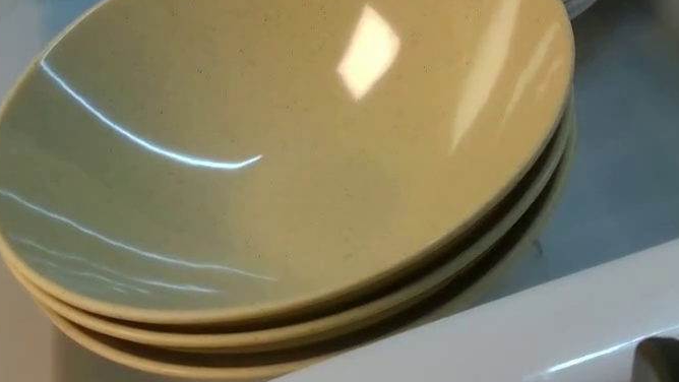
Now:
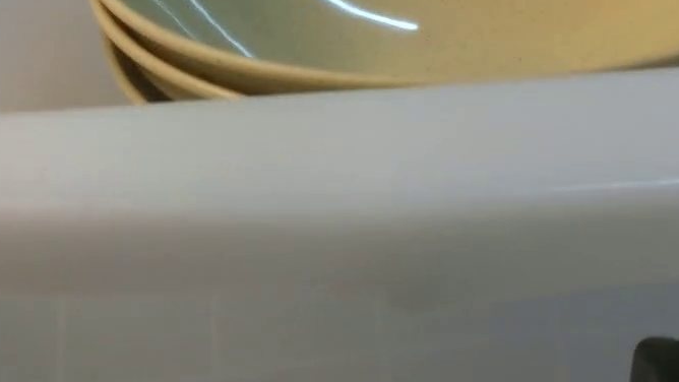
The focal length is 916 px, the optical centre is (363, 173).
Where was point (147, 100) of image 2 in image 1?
[68, 352]
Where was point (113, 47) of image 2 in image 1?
[26, 311]
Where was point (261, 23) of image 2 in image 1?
[139, 202]
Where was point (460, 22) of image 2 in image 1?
[306, 137]
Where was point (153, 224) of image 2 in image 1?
out of view
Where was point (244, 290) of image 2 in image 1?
out of view
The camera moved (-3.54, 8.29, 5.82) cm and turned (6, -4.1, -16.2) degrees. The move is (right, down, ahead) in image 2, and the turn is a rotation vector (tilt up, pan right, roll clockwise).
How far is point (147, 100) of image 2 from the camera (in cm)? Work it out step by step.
In image 1: (68, 352)
Lens distortion: small
Without the rotation = (68, 352) rotated by (-6, 4.1, 16.2) degrees = (81, 366)
Shift in y = 366 − 100 = 266 px
Pixels from centre = 366 − 173 = 193 px
Depth = (focal length × move down − pixels from centre × move ahead) / shift = (916 × 8.29 − 193 × 5.82) / 266 = (7593.64 − 1123.26) / 266 = 6470.38 / 266 = 24.3 cm
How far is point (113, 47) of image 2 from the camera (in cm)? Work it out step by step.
In image 1: (26, 311)
Lens distortion: small
Without the rotation = (26, 311) rotated by (-6, 4.1, 16.2) degrees = (55, 315)
Shift in y = 315 − 47 = 268 px
Pixels from centre = 315 − 173 = 142 px
Depth = (focal length × move down − pixels from centre × move ahead) / shift = (916 × 8.29 − 142 × 5.82) / 268 = (7593.64 − 826.44) / 268 = 6767.2 / 268 = 25.3 cm
